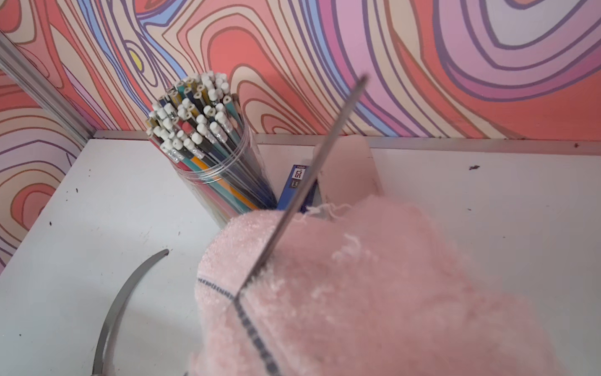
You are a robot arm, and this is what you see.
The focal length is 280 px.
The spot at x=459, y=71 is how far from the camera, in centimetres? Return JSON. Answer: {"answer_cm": 35.7}
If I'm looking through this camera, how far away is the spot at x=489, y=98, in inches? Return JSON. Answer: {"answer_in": 14.8}
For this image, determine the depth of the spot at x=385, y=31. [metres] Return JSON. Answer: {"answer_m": 0.338}
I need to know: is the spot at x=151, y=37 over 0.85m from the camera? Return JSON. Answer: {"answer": false}
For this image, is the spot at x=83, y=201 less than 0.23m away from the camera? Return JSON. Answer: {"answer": false}
